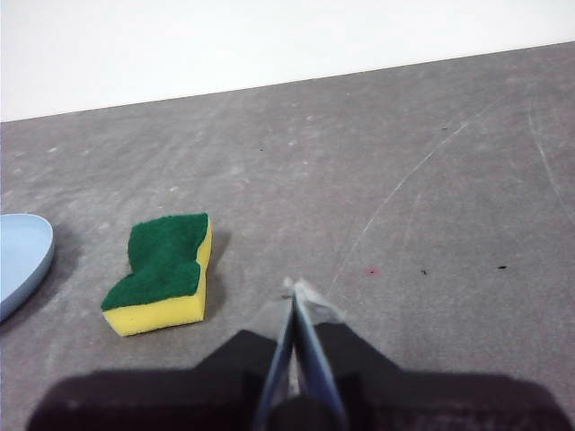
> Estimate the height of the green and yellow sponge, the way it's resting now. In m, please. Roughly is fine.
0.04 m
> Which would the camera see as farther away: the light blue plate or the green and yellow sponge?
the light blue plate
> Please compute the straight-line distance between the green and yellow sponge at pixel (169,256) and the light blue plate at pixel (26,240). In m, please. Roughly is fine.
0.20 m
